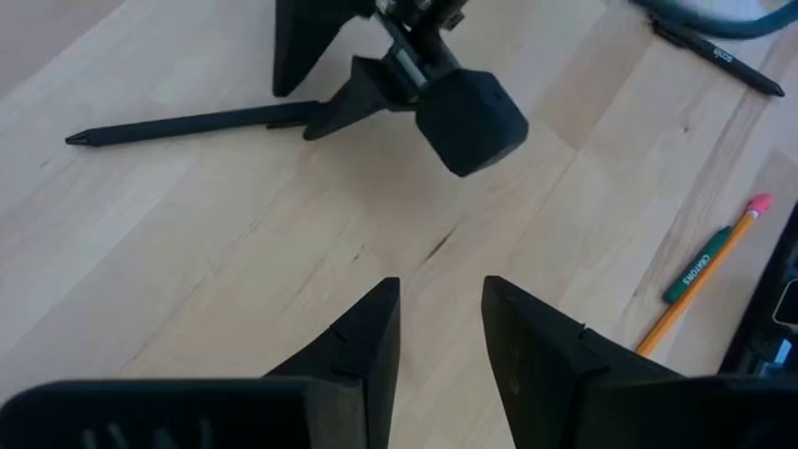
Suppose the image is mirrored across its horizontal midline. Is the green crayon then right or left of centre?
right
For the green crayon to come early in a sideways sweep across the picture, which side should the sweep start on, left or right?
right
